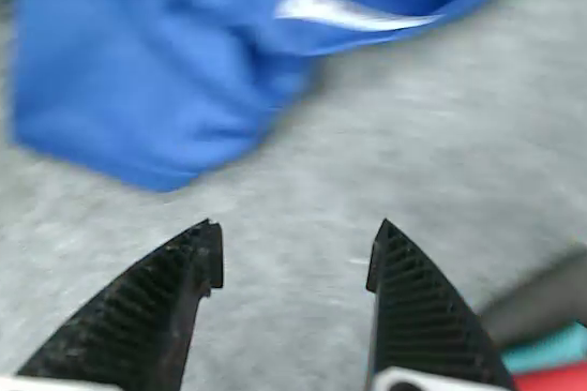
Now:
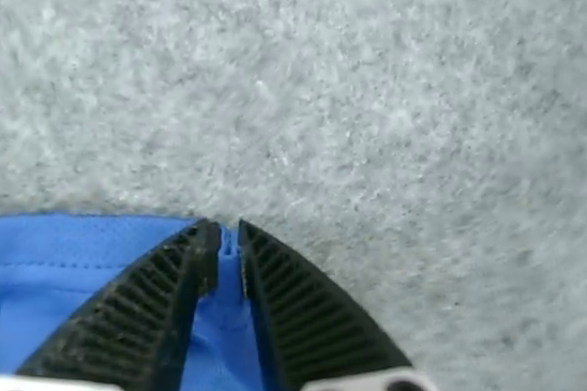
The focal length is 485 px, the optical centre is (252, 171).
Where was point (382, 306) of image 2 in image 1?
[414, 58]
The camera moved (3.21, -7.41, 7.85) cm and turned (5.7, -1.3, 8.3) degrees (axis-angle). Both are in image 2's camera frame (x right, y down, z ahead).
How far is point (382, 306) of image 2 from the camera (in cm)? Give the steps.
Match in image 1: (414, 58)
Lens distortion: small
Corrected for the turn = (414, 58) rotated by (-5.7, 1.3, -8.3) degrees = (408, 85)
Shift in y = 85 - 306 = -221 px
Pixels from centre = 85 - 171 = -86 px
Depth = (focal length * move down - pixels from centre * move ahead) / shift = (485 * (-7.41) - (-86) * 7.85) / (-221) = (-3593.85 - (-675.1)) / (-221) = -2918.75 / (-221) = 13.2 cm
